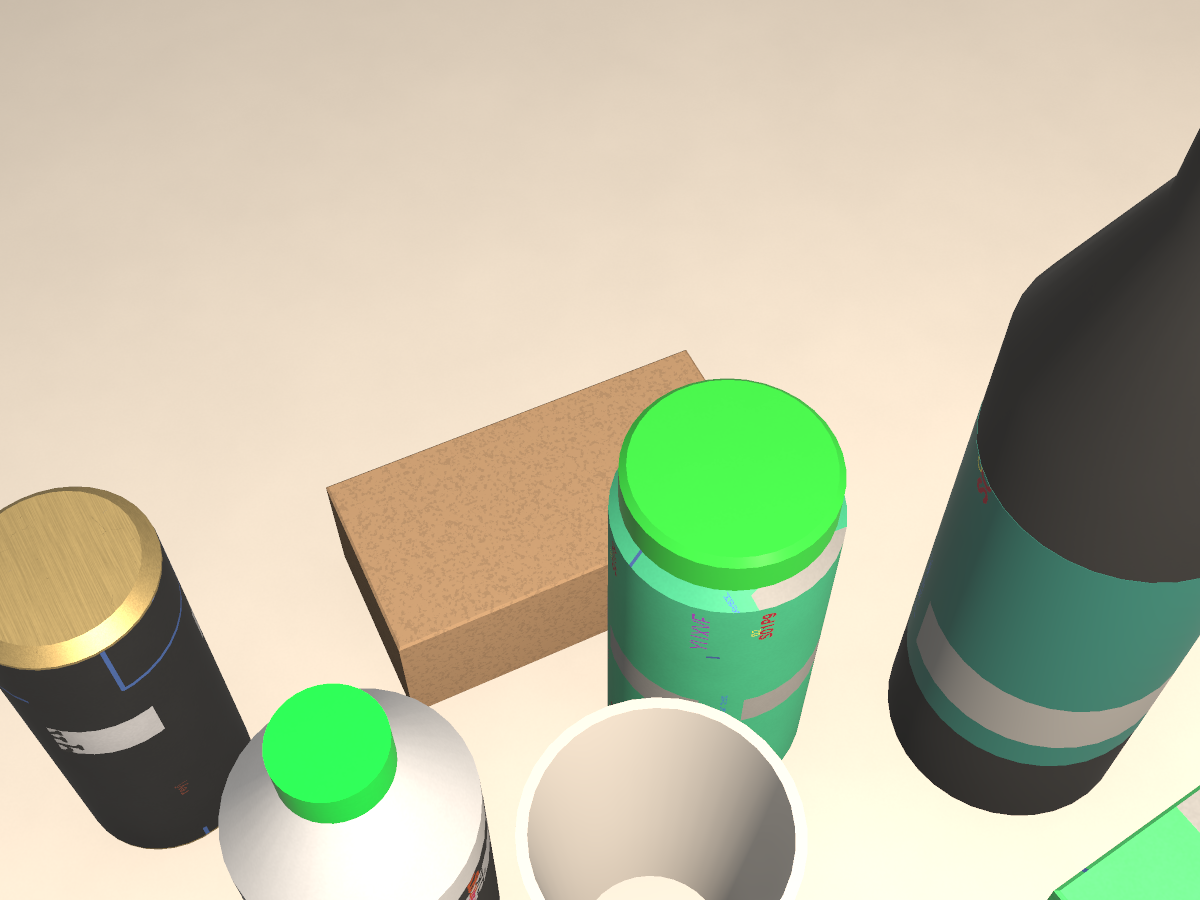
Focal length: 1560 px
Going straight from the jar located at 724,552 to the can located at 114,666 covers 156 millimetres.
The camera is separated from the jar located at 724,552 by 380 millimetres.
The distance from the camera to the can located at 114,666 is 391 millimetres.
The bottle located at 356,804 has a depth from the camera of 361 millimetres.
